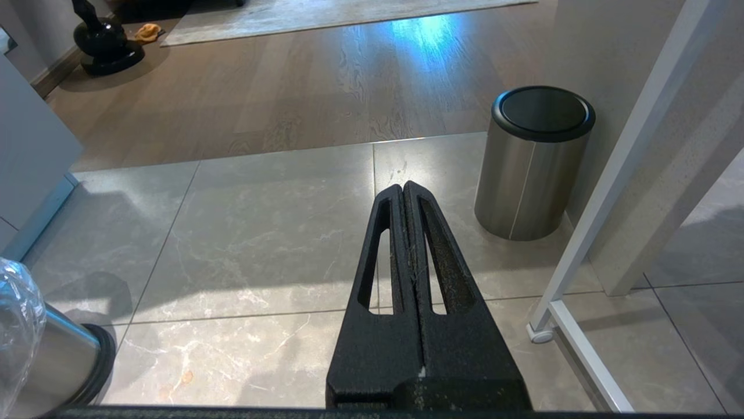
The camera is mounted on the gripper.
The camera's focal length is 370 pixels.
Operator: How wide should I open the fingers to get around the trash bin at x=541, y=114 in centimetres?
Robot: Roughly 20.4 cm
Operator: How long is the trash bin at x=541, y=114 in reality in centimetres?
Robot: Roughly 36.4 cm
Operator: Tell me the distance from the viewpoint to the trash bin at x=541, y=114. I need it in centimetres.
Robot: Roughly 77.6 cm
